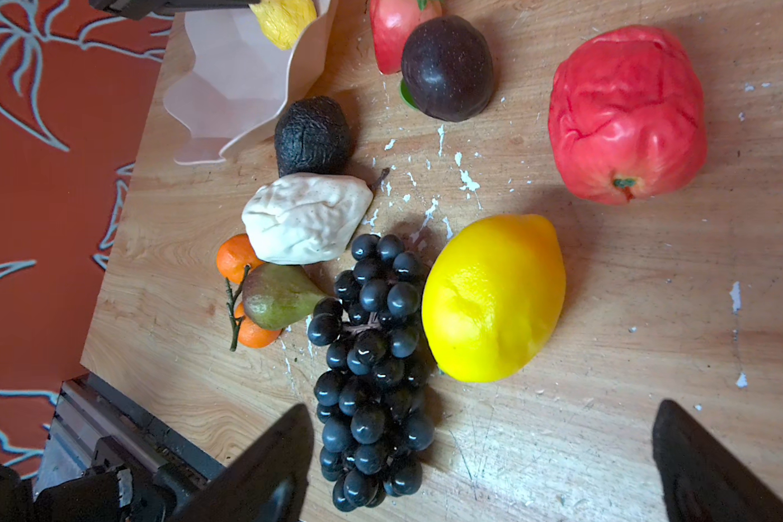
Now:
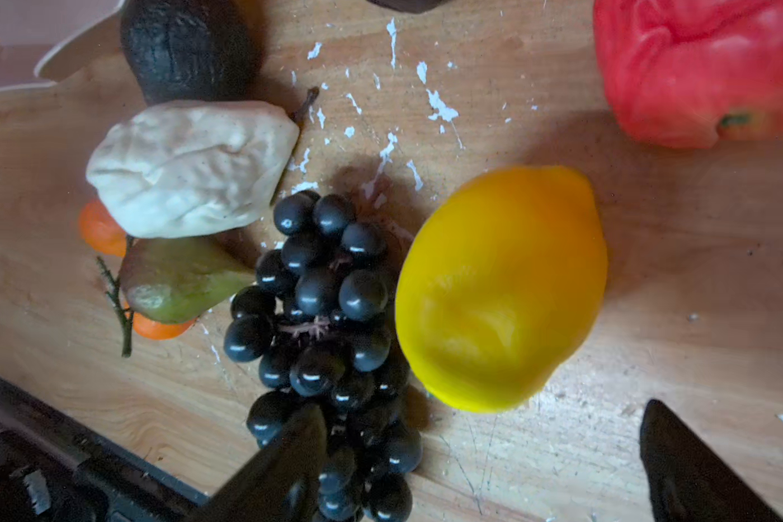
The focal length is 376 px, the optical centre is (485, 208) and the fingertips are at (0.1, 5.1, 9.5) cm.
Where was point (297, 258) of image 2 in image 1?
[363, 274]
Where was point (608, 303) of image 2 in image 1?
[573, 318]
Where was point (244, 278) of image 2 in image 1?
[320, 298]
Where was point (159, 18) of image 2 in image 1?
[300, 123]
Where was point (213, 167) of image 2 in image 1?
[317, 214]
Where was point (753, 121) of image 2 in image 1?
[637, 184]
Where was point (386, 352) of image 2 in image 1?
[415, 344]
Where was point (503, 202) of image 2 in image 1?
[491, 233]
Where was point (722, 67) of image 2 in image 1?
[599, 151]
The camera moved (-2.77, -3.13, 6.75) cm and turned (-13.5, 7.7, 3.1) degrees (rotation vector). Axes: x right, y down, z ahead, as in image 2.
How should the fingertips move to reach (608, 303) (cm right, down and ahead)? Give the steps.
Same point in image 1: (573, 318)
Lens distortion: small
With the camera's turn undone = (573, 318) rotated by (13.5, -7.7, -3.1) degrees = (522, 222)
Shift in x = 522 - 608 = -86 px
Pixels from centre = 522 - 485 = 37 px
Depth = (focal length * move right - pixels from centre * move ahead) / shift = (376 * (-2.77) - 37 * 6.75) / (-86) = (-1041.52 - 249.75) / (-86) = -1291.27 / (-86) = 15.0 cm
Right of the camera ≈ 4.9 cm
Down from the camera ≈ 3.5 cm
From the fingertips = (right, down, depth) - fingertips = (4.9, 3.5, 15.0) - (0.1, 5.1, 9.5) = (4.8, -1.6, 5.5) cm
Would the fingertips close on that exact spot? no
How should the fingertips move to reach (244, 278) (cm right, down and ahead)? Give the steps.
Same point in image 1: (320, 298)
Lens distortion: small
With the camera's turn undone = (320, 298) rotated by (13.5, -7.7, -3.1) degrees = (265, 221)
Shift in y = 221 - 278 = -57 px
Pixels from centre = 221 - 208 = 13 px
Depth = (focal length * move down - pixels from centre * move ahead) / shift = (376 * (-3.13) - 13 * 6.75) / (-57) = (-1176.88 - 87.75) / (-57) = -1264.63 / (-57) = 22.2 cm
Right of the camera ≈ -14.2 cm
Down from the camera ≈ 3.9 cm
From the fingertips = (right, down, depth) - fingertips = (-14.2, 3.9, 22.2) - (0.1, 5.1, 9.5) = (-14.3, -1.2, 12.7) cm
Would the fingertips close on that exact spot? no
